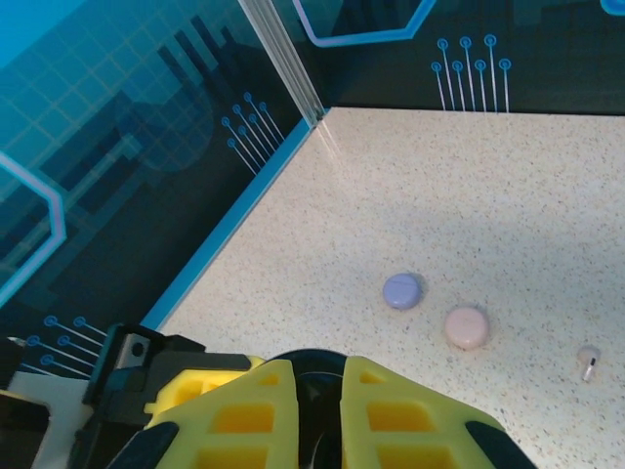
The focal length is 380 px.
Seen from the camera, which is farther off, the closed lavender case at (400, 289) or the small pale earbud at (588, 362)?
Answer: the closed lavender case
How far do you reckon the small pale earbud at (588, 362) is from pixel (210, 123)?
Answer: 0.688 m
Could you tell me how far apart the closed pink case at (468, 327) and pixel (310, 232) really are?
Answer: 0.312 m
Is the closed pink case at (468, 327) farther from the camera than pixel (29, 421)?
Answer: yes
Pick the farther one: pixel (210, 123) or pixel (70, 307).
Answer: pixel (210, 123)
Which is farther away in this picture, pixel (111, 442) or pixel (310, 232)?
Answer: pixel (310, 232)
